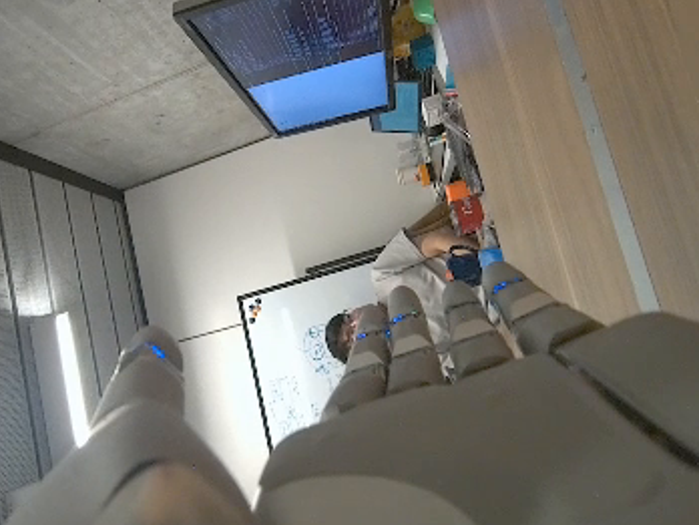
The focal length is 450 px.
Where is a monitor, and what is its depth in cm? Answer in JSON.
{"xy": [304, 41], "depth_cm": 91.1}
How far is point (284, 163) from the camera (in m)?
2.442
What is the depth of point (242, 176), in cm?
248.7
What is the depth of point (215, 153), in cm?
247.4
